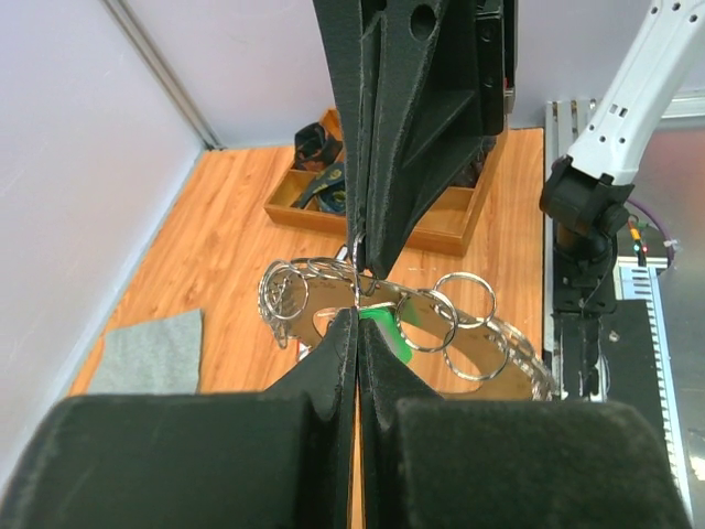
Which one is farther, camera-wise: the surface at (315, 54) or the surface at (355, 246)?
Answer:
the surface at (315, 54)
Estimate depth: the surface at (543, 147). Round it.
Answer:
28in
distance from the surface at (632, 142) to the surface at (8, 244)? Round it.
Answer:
32in
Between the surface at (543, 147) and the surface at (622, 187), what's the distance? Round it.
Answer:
11in
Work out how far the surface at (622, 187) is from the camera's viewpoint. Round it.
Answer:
18in
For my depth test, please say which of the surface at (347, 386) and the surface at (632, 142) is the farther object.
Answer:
the surface at (632, 142)
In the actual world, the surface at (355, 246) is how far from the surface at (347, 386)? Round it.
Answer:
3in
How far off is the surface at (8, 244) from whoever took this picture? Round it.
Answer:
25in
